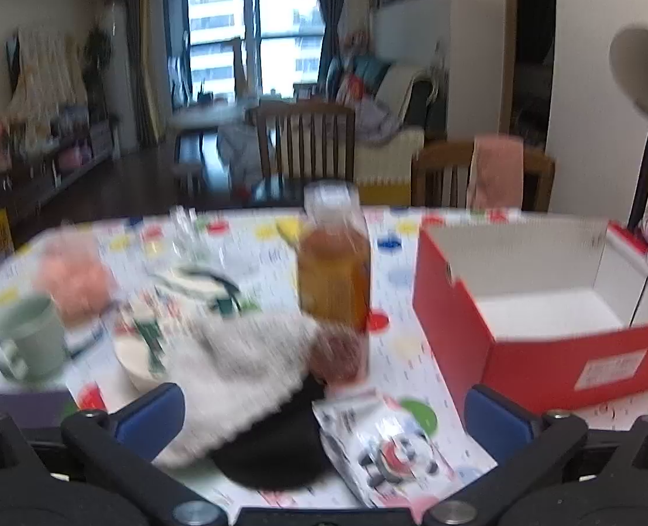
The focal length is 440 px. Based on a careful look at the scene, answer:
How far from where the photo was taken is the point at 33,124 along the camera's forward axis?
2.85 m

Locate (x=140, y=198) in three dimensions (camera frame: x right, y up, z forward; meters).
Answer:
(-1.371, 0.494, 3.058)

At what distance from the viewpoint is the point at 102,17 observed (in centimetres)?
374.0

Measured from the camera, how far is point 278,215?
77.5cm

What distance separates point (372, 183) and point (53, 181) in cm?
262.1

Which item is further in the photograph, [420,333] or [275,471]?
[420,333]

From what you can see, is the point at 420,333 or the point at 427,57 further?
the point at 427,57

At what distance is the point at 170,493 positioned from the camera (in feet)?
0.21

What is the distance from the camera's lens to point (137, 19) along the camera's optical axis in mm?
3905

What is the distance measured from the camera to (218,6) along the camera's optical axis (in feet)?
13.65

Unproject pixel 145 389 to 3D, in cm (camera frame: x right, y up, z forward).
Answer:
(-17.0, -11.8, 37.9)

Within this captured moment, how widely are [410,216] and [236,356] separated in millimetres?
478

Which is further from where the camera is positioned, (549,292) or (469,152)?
(469,152)

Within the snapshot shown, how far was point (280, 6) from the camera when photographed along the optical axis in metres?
4.18

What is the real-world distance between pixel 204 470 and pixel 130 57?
4.90m

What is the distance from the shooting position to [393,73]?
2391mm

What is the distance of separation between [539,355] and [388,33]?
352.6cm

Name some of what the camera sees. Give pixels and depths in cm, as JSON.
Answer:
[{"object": "tabletop", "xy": [619, 418], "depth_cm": 33.5}, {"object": "grey knit cloth", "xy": [243, 373], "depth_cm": 36.0}]
